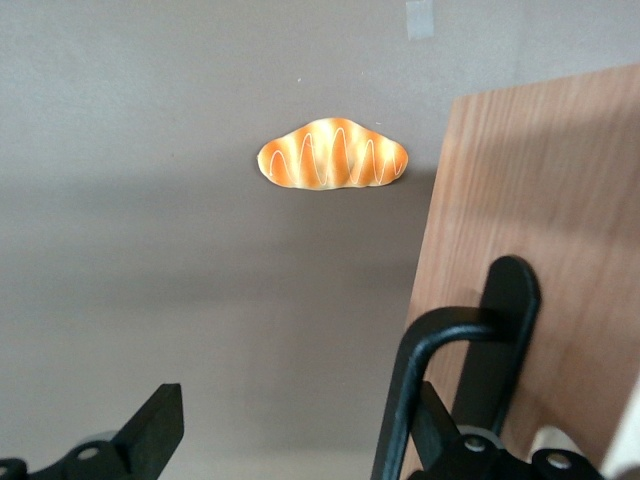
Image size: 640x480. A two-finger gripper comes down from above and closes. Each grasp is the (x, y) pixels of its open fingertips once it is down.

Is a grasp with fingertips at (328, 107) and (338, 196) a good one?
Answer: Yes

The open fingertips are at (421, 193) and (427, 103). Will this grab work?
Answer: No

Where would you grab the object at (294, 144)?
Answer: [[330, 106], [333, 198]]

